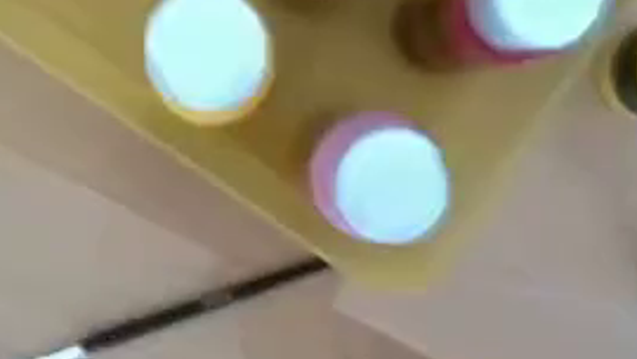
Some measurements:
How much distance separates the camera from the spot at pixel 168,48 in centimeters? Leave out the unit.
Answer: 17.3
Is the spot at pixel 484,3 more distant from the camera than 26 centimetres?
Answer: no
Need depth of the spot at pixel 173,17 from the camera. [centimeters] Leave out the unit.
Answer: 17.2
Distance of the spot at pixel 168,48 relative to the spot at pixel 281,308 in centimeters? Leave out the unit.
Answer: 13.5
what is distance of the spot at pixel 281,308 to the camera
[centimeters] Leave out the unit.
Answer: 28.3
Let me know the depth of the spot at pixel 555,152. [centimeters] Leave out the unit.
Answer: 28.9
